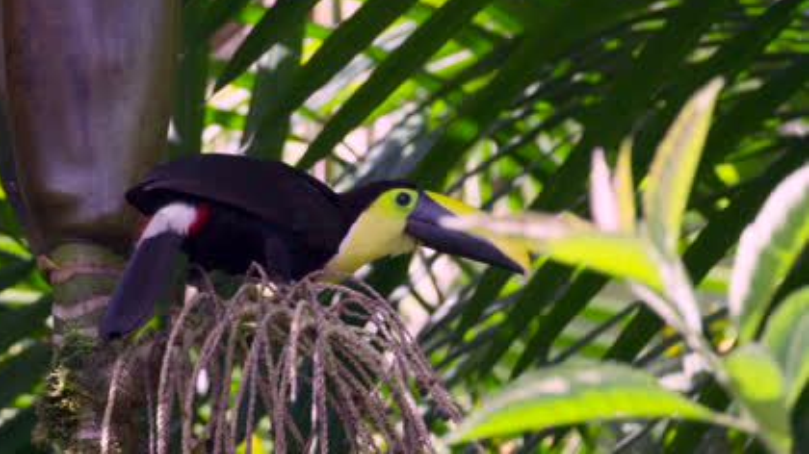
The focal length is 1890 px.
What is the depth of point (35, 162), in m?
1.848
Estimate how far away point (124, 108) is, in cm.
184.5
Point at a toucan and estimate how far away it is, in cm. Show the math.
Pixel: (276, 227)
Edges: (141, 235), (522, 251)
Size in the image = √((522 - 141)² + (251 - 235)²) = 381 px
True size ≈ 42.7 cm
Distance = focal length · true size / size in the image = 1890 · 42.7 / 381 = 211.8 cm
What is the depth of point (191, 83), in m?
2.306
